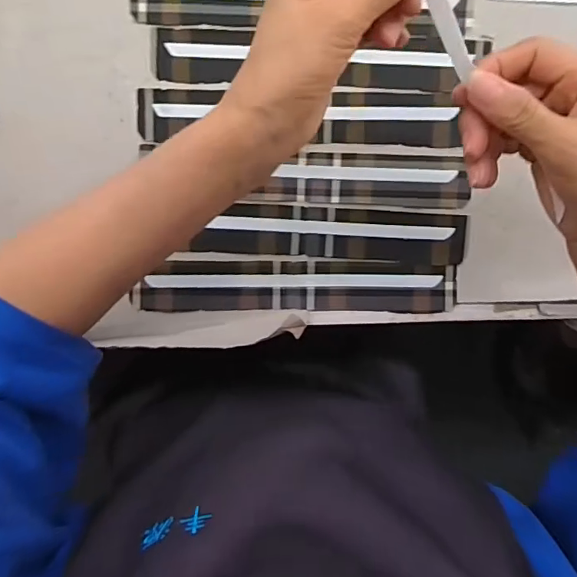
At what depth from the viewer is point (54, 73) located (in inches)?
15.09

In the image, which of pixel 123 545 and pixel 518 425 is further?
pixel 518 425

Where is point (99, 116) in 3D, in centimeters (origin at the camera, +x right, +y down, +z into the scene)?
(-14.6, -13.3, 38.7)

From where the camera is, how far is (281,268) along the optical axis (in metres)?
0.402

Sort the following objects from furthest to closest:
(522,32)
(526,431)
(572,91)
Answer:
(526,431)
(522,32)
(572,91)

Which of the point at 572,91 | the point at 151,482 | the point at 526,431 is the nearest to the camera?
the point at 572,91

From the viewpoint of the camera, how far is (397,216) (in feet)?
1.314

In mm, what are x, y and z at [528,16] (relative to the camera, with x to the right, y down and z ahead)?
(182, -207, 380)

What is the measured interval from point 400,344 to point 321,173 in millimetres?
692

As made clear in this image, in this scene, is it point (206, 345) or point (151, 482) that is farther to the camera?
point (206, 345)

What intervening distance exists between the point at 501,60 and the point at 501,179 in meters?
0.145

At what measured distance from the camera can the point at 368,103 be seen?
0.391 metres

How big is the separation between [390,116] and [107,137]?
0.725 feet

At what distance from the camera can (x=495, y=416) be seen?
97.3 cm

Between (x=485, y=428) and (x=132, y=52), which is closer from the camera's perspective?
(x=132, y=52)

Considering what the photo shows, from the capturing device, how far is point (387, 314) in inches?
16.12

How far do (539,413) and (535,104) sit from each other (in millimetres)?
830

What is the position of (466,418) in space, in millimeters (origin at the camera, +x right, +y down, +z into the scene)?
(352, 258, 989)

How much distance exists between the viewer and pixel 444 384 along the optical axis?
100.9 centimetres

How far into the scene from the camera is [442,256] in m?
0.404

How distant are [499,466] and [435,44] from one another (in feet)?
2.715

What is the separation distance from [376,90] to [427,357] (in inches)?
28.82

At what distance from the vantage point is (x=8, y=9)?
373 mm
